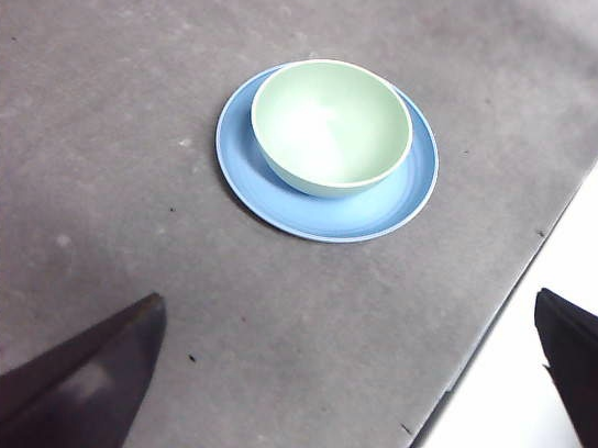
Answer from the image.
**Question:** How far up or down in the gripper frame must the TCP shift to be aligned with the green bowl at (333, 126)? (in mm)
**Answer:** 45 mm down

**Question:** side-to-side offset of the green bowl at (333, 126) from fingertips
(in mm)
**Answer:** 19 mm to the left

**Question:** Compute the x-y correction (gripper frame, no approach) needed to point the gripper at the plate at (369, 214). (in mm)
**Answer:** 14 mm to the right, 106 mm down

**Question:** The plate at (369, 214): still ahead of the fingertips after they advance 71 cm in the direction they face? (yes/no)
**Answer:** no

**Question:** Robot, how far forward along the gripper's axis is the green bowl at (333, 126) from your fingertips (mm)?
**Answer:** 368 mm

